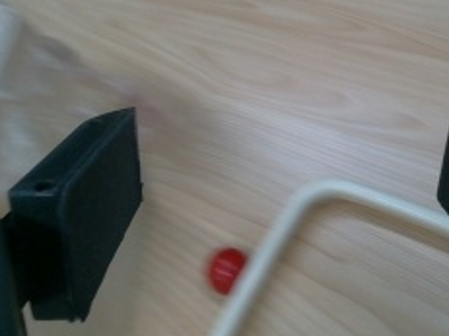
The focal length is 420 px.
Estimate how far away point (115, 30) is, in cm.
40.9
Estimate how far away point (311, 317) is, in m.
0.215
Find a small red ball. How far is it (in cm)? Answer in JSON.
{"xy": [226, 263], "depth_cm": 22.2}
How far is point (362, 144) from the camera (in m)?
0.260
